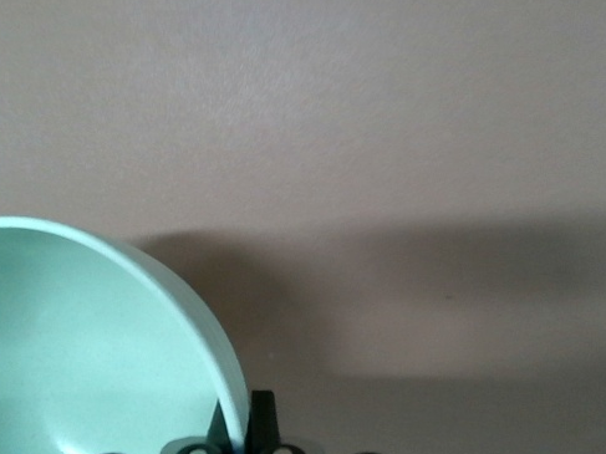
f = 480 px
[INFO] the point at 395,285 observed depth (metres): 0.19
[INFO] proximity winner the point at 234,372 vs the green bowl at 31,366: point at 234,372
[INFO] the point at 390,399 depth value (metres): 0.19
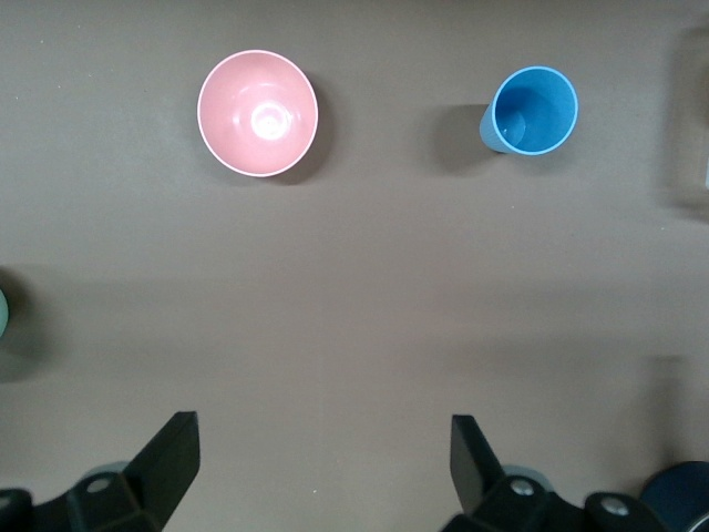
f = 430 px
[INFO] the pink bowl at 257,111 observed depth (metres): 0.52
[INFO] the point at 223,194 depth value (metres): 0.54
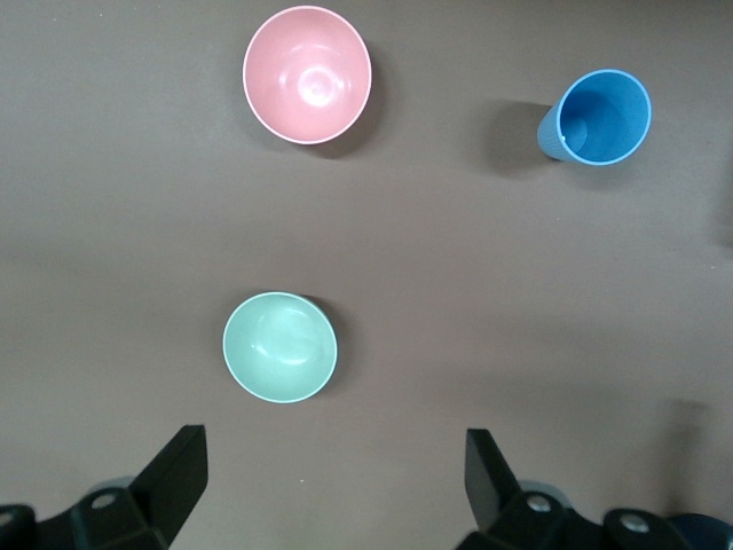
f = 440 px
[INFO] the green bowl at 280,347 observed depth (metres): 0.56
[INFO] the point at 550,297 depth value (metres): 0.53
